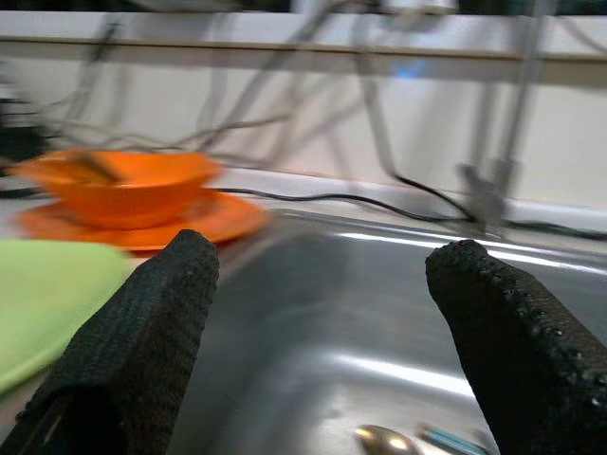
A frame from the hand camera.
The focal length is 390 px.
please estimate depth for the surface at (290, 423)
Options: 817 millimetres | 383 millimetres
Answer:
383 millimetres
What's the depth of the surface at (599, 27) in this frame?
Options: 220 millimetres | 379 millimetres | 1122 millimetres | 652 millimetres
Answer:
379 millimetres
Say which is nearer to the lens: the surface at (560, 311) or the surface at (101, 186).
Options: the surface at (101, 186) | the surface at (560, 311)
Answer:
the surface at (560, 311)
Which would the camera see as farther away: the surface at (83, 266) or the surface at (65, 141)?
Options: the surface at (65, 141) | the surface at (83, 266)
Answer:
the surface at (65, 141)
Is distance camera to the surface at (245, 136) smaller than 900 millimetres?
Options: No | Yes
Answer:
Yes
